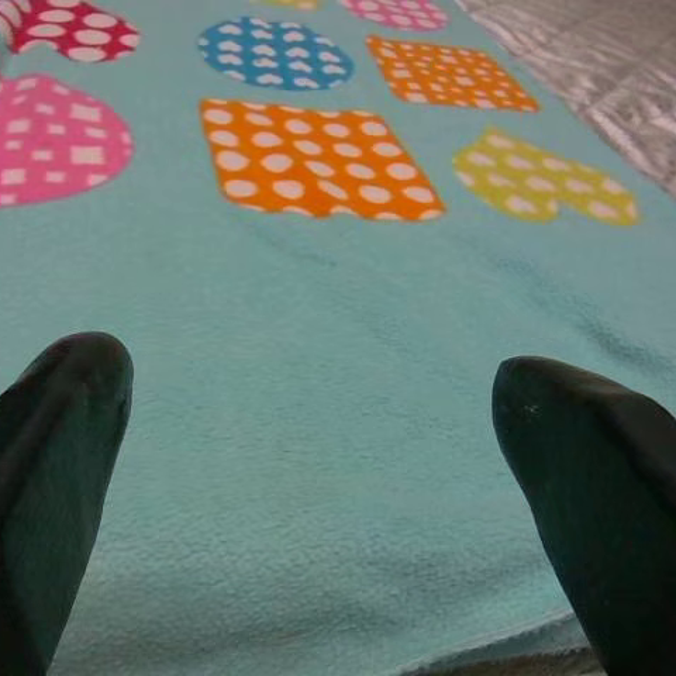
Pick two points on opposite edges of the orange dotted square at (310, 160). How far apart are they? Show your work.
Physical span ≈ 13.7 cm
Endpoints: (212, 153), (420, 169)
Span in pixels = sqrt((420 - 212)^2 + (169 - 153)^2) = 209 px
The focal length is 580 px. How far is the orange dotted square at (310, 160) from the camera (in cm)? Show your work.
Distance from the camera = focal length * physical span / span in pixels = 580 * 13.7 / 209 = 38.0 cm
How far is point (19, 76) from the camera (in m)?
0.369
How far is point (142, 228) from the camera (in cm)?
28.5
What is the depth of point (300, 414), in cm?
22.3
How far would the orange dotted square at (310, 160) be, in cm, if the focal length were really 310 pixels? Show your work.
Distance from the camera = focal length * physical span / span in pixels = 310 * 13.7 / 209 = 20.3 cm
